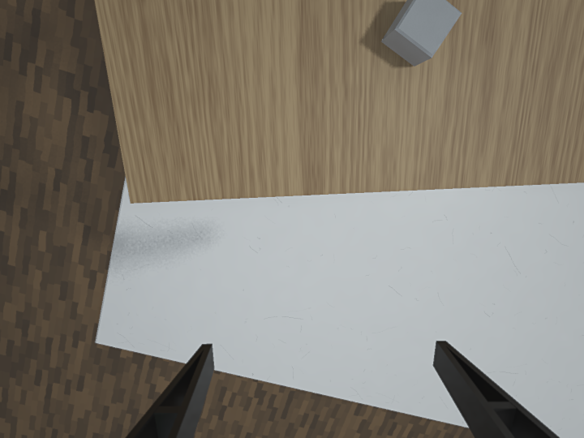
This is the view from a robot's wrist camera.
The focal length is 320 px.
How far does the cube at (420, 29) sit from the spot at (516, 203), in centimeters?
Close to 18.0 cm.
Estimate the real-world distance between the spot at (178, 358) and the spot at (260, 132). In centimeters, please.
roughly 23.5 cm
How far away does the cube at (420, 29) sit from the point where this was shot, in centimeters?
It's roughly 21.7 cm from the lens.
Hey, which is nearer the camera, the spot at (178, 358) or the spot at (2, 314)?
The spot at (178, 358) sits closer.
